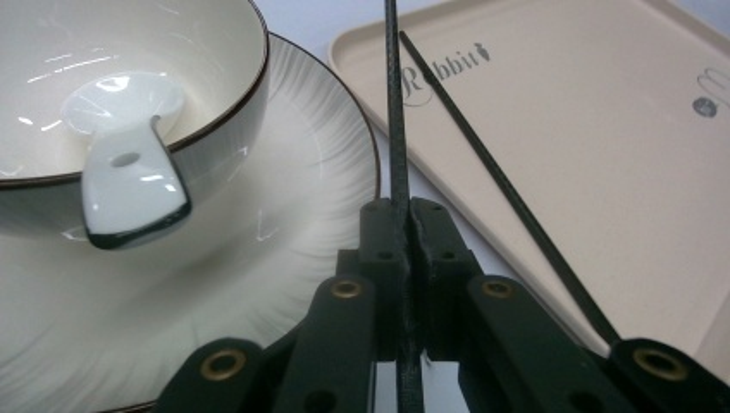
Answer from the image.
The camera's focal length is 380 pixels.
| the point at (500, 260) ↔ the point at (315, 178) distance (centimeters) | 9.9 |
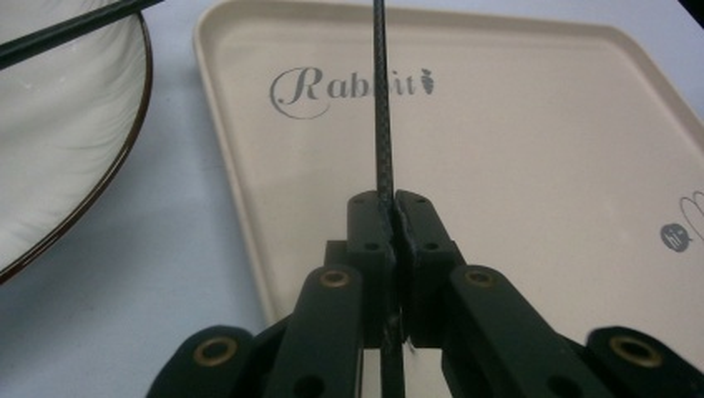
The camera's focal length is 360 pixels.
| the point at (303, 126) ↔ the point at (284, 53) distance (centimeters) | 4.5 |
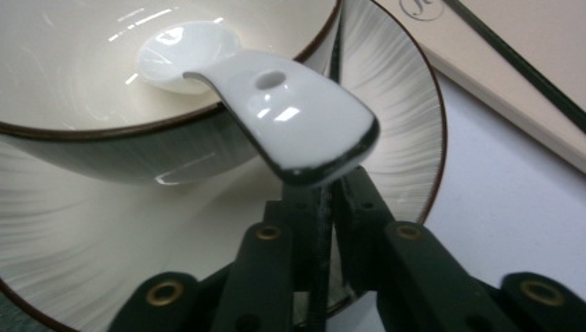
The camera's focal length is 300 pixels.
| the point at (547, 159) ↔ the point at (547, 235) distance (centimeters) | 4.1 |
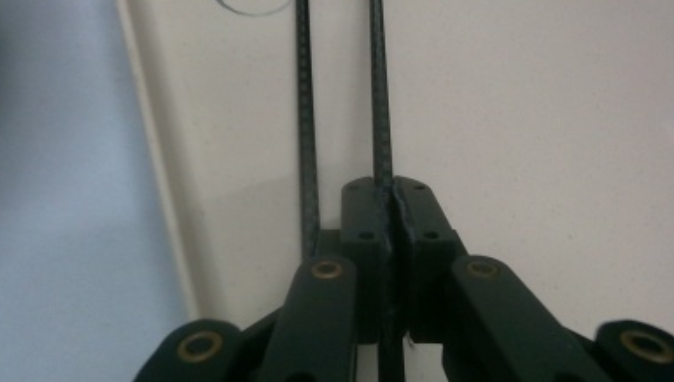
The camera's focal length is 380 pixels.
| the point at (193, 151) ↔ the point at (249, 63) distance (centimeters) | 3.7 |
